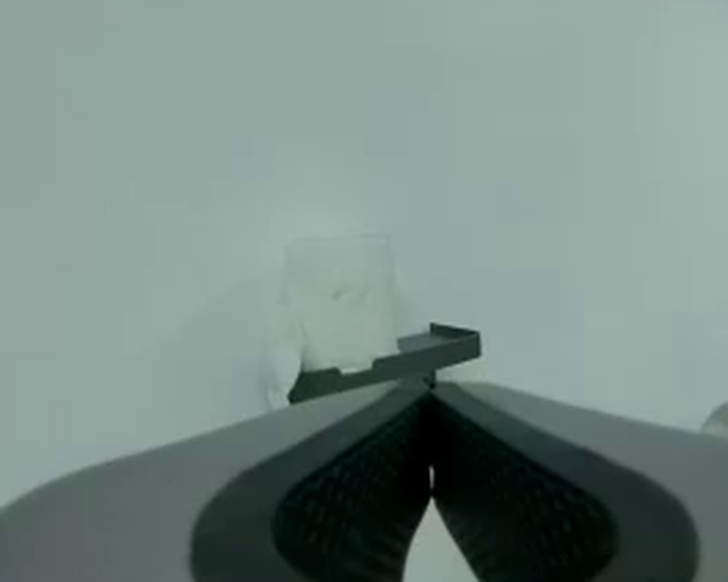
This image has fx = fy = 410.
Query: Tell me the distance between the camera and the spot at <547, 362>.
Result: about 53.7 cm
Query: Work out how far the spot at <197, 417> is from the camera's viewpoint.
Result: about 37.0 cm
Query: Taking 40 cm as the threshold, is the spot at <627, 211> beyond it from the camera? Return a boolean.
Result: true
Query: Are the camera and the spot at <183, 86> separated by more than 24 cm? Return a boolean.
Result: true
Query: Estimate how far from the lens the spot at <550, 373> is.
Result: about 54.1 cm
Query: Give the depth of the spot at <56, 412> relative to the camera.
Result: about 32.2 cm
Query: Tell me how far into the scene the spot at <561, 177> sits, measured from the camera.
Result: about 54.6 cm
